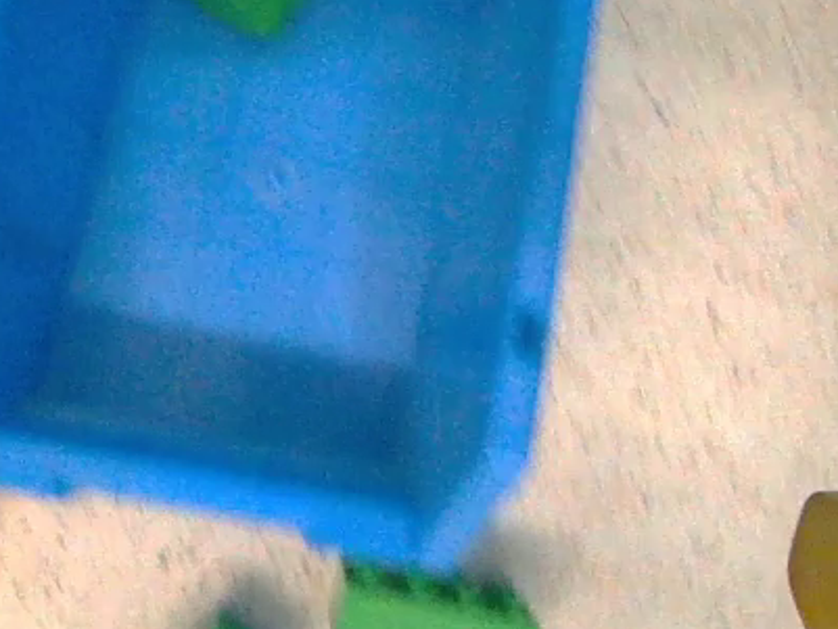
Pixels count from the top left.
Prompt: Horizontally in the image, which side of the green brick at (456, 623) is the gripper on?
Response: Left

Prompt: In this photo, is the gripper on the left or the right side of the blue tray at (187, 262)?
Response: Right

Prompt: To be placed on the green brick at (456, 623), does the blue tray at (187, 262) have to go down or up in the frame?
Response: Down

